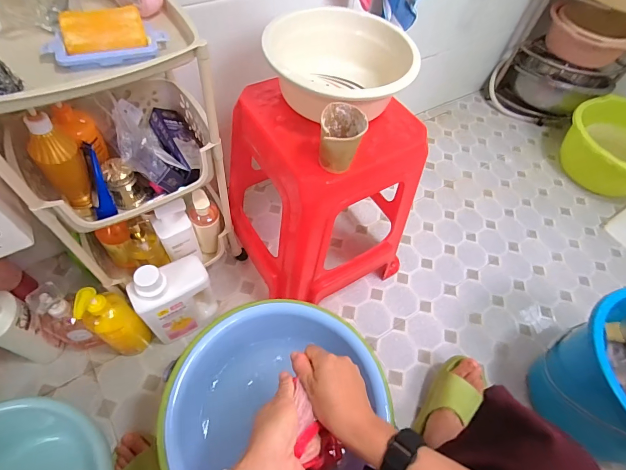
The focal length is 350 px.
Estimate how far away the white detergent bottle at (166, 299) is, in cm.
75.0
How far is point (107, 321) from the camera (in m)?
0.693
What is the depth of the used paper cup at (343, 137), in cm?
54.1
